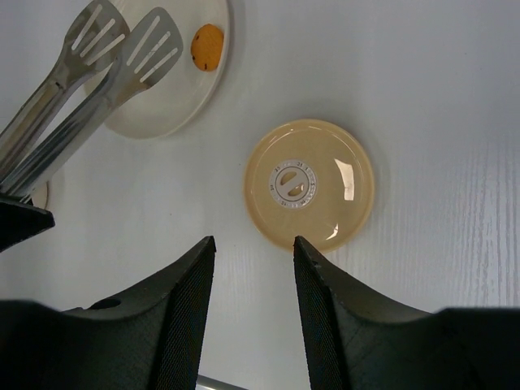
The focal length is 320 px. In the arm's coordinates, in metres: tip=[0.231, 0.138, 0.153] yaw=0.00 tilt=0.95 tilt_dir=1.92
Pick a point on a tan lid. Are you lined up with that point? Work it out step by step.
Tan lid: pixel (309, 176)
Going straight down, the gripper lands at: (321, 222)
Offset right in the image ≈ -0.010 m
Offset up in the image ≈ 0.038 m
Image right, in the arm's axes = (cos(yaw), sin(yaw)) = (cos(0.00), sin(0.00)) = (1.000, 0.000)
Image up, in the arm's axes = (-sin(yaw), cos(yaw)) = (0.000, 1.000)
Move = offset right × image right + offset up × image up = -0.010 × (1.000, 0.000) + 0.038 × (0.000, 1.000) = (-0.010, 0.038) m
Target = tip + move = (0.231, 0.138) + (-0.010, 0.038) = (0.221, 0.176) m
Length of the move = √((-0.010)² + 0.038²) = 0.039 m
Lined up (within 0.02 m)? 0.039 ≥ 0.02, so no
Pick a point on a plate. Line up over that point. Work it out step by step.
Plate: pixel (156, 113)
Going straight down, the gripper lands at: (321, 222)
Offset right in the image ≈ -0.184 m
Offset up in the image ≈ 0.112 m
Image right, in the arm's axes = (cos(yaw), sin(yaw)) = (cos(0.00), sin(0.00)) = (1.000, 0.000)
Image up, in the arm's axes = (-sin(yaw), cos(yaw)) = (0.000, 1.000)
Move = offset right × image right + offset up × image up = -0.184 × (1.000, 0.000) + 0.112 × (0.000, 1.000) = (-0.184, 0.112) m
Target = tip + move = (0.231, 0.138) + (-0.184, 0.112) = (0.047, 0.250) m
Length of the move = √((-0.184)² + 0.112²) = 0.215 m
Lined up before moving (within 0.02 m)? 0.215 ≥ 0.02, so no
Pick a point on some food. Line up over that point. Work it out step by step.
Food: pixel (208, 40)
Going straight down, the gripper lands at: (321, 222)
Offset right in the image ≈ -0.110 m
Offset up in the image ≈ 0.173 m
Image right, in the arm's axes = (cos(yaw), sin(yaw)) = (cos(0.00), sin(0.00)) = (1.000, 0.000)
Image up, in the arm's axes = (-sin(yaw), cos(yaw)) = (0.000, 1.000)
Move = offset right × image right + offset up × image up = -0.110 × (1.000, 0.000) + 0.173 × (0.000, 1.000) = (-0.110, 0.173) m
Target = tip + move = (0.231, 0.138) + (-0.110, 0.173) = (0.121, 0.311) m
Length of the move = √((-0.110)² + 0.173²) = 0.205 m
Lined up before moving (within 0.02 m)? 0.205 ≥ 0.02, so no
